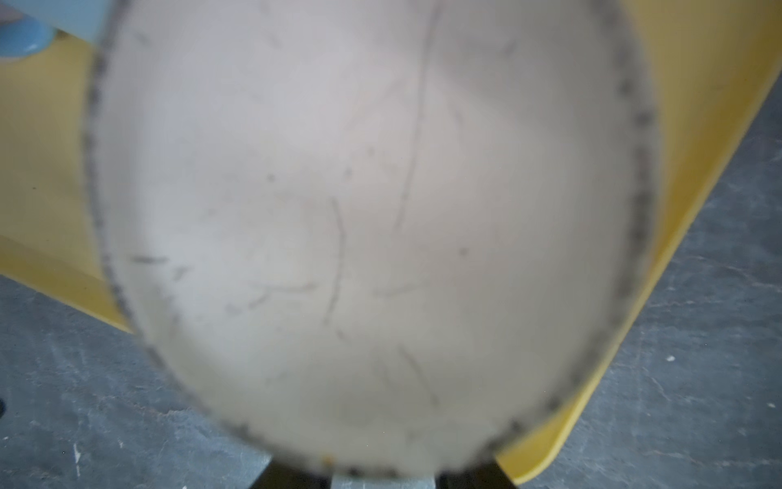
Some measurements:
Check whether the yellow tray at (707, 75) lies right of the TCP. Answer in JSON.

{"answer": true}

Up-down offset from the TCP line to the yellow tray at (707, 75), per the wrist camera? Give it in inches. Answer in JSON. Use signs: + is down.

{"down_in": -4}

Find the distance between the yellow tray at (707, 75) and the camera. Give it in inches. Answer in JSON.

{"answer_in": 4}

